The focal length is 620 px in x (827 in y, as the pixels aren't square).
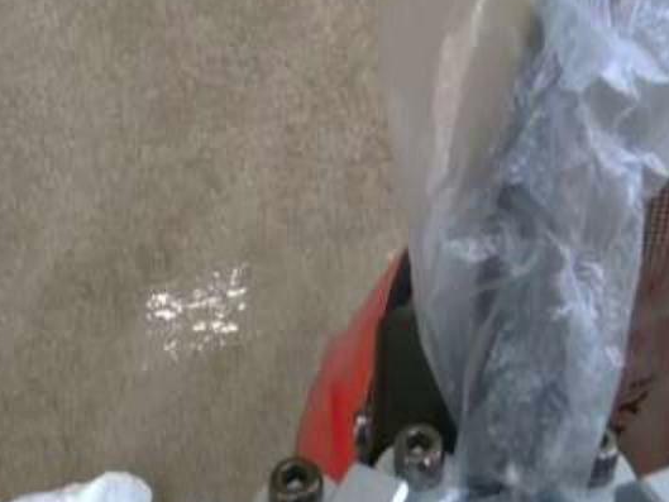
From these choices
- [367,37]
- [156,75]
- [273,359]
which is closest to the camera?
[273,359]

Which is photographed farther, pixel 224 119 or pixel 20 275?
pixel 224 119

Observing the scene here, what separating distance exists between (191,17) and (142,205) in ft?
0.423

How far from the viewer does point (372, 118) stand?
0.526 meters

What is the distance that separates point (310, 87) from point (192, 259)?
147 millimetres

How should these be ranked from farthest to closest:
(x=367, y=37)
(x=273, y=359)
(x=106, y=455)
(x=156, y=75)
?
(x=367, y=37) → (x=156, y=75) → (x=273, y=359) → (x=106, y=455)

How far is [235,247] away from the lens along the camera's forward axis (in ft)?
1.522

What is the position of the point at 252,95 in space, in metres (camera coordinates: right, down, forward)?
(-0.063, -0.091, 0.504)

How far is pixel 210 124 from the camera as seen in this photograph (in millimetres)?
489

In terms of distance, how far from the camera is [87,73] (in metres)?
0.479

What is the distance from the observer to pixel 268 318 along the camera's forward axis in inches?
17.86

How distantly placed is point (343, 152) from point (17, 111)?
23.1 cm

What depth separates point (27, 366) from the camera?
41.1cm

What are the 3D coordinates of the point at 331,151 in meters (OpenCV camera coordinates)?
(0.000, -0.060, 0.506)

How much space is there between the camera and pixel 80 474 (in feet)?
1.309

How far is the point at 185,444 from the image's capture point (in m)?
0.417

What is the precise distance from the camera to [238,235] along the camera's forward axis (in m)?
0.467

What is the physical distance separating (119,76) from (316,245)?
172 mm

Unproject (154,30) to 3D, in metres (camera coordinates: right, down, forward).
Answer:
(-0.135, -0.126, 0.502)

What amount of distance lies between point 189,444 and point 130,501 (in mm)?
51

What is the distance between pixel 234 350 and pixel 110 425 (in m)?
0.086

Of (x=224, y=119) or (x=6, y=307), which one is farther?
(x=224, y=119)

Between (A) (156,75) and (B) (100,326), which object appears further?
(A) (156,75)
